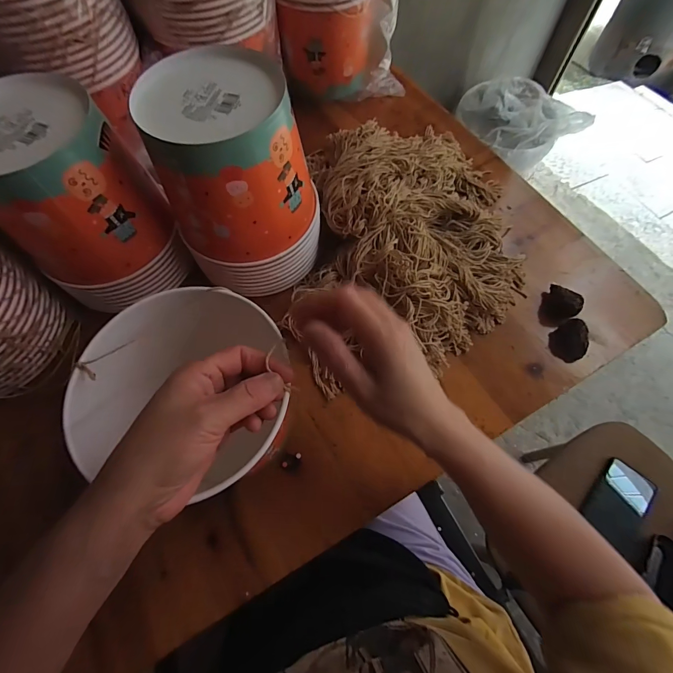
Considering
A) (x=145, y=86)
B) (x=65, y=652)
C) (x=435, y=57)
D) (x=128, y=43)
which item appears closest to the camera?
(x=65, y=652)

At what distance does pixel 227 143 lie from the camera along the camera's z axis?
278mm

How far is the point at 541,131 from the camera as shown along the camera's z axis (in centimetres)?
98.1

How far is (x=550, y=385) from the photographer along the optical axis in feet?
1.29

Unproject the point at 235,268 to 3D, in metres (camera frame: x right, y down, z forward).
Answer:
(-0.112, -0.076, 0.394)

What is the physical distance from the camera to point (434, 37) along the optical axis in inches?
35.71

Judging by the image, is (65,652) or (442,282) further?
(442,282)

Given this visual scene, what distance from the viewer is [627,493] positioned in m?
0.60

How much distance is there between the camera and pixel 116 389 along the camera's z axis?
29.0 centimetres

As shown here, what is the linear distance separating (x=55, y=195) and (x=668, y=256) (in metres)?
1.88

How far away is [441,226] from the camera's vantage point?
452 millimetres

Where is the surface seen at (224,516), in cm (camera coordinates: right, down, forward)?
(-11.0, 17.7, 34.7)

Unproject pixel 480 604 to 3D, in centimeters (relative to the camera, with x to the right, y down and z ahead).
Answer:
(16.7, 31.2, 41.2)

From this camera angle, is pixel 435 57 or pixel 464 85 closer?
pixel 435 57

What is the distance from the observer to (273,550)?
338 mm

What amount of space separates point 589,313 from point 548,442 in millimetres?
741

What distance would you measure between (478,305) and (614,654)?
0.981 ft

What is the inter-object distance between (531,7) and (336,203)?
1118 mm

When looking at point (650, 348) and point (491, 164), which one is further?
point (650, 348)

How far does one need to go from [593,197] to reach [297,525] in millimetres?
1755

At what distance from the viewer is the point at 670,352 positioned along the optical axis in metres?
1.09

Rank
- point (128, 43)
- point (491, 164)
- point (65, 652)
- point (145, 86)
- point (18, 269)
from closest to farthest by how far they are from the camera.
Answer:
point (65, 652)
point (145, 86)
point (18, 269)
point (128, 43)
point (491, 164)

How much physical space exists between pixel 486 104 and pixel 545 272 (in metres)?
0.76
